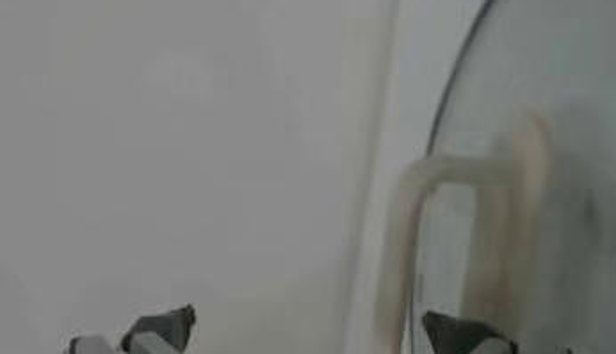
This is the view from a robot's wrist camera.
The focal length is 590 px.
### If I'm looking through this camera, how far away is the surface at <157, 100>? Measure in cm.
approx. 42.2 cm

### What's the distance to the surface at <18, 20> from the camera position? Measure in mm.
approx. 392 mm

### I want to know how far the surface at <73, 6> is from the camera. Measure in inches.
approx. 15.6 in

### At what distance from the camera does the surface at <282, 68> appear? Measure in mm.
approx. 429 mm

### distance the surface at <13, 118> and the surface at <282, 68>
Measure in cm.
approx. 19.6 cm

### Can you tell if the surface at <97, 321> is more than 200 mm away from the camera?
yes

